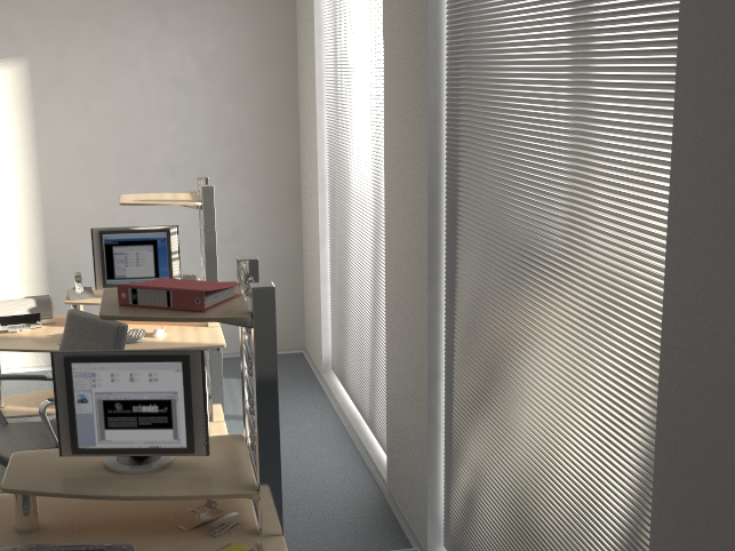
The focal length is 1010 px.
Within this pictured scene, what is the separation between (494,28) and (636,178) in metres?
1.16

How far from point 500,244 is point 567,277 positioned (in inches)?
23.5

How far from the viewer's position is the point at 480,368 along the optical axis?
3929 mm

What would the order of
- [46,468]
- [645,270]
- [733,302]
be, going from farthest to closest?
[46,468], [645,270], [733,302]

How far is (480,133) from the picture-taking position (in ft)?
12.5

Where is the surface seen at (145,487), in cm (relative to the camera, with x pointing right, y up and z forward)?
(-73, -70, 328)

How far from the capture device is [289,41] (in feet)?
24.9

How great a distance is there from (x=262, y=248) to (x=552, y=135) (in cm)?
491

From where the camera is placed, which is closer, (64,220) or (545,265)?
(545,265)

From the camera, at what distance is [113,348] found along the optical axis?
4.76 meters

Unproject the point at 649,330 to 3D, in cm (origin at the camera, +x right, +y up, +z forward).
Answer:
(71, -14, 259)

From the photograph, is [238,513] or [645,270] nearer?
[645,270]

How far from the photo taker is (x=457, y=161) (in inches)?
161

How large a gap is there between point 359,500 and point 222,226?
10.1 feet

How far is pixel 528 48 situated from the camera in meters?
3.28

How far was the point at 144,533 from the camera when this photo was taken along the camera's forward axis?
330cm

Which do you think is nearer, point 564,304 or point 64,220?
point 564,304

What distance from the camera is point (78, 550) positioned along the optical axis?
312 centimetres

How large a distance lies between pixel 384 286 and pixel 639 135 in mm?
2946

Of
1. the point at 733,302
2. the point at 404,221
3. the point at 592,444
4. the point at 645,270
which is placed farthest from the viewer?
the point at 404,221

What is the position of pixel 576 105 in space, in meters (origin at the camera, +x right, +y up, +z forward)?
(0.60, 0.48, 2.94)

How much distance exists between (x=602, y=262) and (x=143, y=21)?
534 centimetres

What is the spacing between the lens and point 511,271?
354cm
